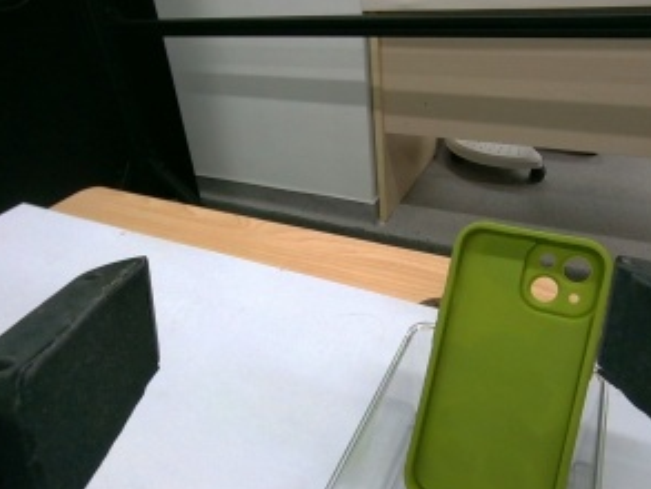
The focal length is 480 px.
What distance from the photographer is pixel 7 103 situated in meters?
1.293

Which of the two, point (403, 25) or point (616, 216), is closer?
point (403, 25)

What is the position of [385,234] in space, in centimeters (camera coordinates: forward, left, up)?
(161.6, -20.3, 3.4)

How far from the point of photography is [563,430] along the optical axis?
23.1cm

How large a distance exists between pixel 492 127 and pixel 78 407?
4.610 ft

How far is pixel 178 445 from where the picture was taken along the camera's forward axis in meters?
0.305

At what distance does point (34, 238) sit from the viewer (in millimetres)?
552

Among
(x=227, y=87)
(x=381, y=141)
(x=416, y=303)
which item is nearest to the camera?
(x=416, y=303)

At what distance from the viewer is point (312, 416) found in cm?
31.3

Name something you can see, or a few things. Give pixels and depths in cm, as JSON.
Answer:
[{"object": "green phone case", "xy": [509, 367], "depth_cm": 24.5}]

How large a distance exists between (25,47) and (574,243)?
1504mm

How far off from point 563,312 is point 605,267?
0.029 m

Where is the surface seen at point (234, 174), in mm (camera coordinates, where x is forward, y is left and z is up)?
(1865, 347, 270)

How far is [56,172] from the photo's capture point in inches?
56.79

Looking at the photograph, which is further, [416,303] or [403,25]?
[403,25]

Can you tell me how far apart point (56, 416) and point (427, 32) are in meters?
1.035

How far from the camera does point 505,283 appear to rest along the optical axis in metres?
0.250

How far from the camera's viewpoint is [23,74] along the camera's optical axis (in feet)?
4.292
